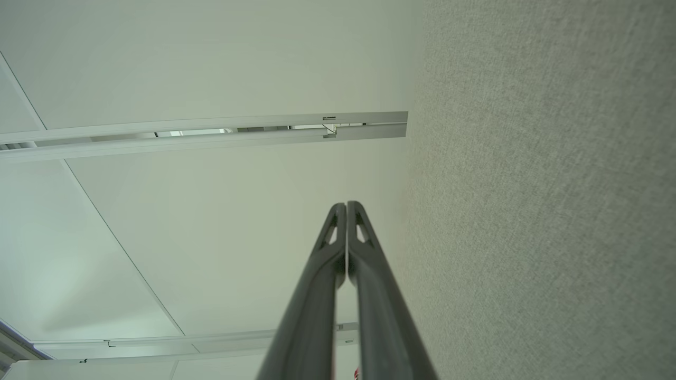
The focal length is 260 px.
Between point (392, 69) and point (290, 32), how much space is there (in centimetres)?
26.1

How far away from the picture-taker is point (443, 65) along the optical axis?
0.923ft

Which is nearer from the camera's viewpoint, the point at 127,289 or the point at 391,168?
the point at 391,168

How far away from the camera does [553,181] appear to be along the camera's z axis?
0.149m

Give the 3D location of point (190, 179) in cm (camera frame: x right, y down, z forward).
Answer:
(-45.6, -3.0, 79.9)

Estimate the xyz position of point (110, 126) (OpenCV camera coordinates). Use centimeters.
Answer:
(-62.9, -17.3, 69.8)

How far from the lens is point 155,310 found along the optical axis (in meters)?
1.108

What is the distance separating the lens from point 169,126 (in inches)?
27.81

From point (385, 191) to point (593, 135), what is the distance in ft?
2.376

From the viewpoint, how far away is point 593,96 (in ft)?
0.404

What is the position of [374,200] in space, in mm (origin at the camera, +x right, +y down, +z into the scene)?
(118, 38, 866)

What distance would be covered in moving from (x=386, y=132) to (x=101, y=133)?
79.7 centimetres

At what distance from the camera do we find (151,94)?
66.4 cm

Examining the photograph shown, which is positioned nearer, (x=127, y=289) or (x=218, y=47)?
(x=218, y=47)

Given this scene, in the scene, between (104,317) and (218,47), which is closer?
(218,47)

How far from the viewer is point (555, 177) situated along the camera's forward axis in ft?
0.484

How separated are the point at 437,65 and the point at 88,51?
0.804 m

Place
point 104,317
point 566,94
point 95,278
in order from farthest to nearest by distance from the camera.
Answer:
point 104,317 > point 95,278 > point 566,94

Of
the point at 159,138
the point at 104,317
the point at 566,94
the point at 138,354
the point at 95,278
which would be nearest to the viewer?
the point at 566,94

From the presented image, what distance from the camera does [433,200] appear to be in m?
0.312

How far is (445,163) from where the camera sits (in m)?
0.280

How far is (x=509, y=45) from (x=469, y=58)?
0.173ft

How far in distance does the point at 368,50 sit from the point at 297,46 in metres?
0.172
